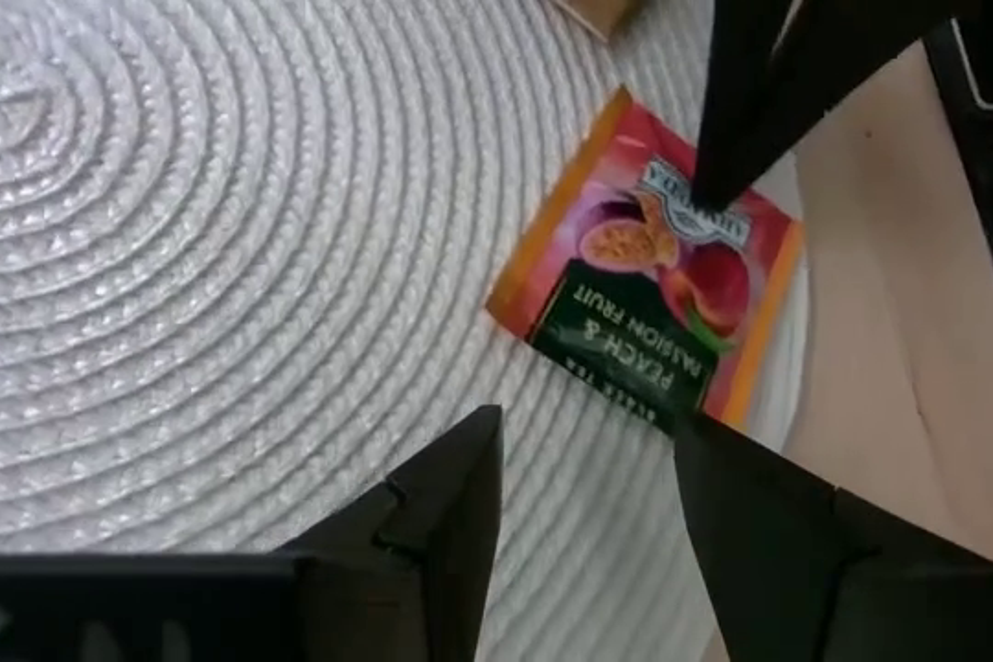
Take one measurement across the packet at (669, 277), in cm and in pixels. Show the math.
True span: about 6.9 cm
Opposite edges: (548, 199), (767, 340)
Span in pixels = sqrt((767 - 548)^2 + (340 - 199)^2) = 260 px
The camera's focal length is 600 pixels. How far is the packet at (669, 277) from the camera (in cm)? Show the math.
Distance = focal length * true span / span in pixels = 600 * 6.9 / 260 = 15.9 cm
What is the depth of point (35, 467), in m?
0.106
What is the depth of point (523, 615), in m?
0.126
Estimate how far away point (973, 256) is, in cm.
19.8
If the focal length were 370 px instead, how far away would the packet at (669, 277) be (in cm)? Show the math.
Distance = focal length * true span / span in pixels = 370 * 6.9 / 260 = 9.8 cm
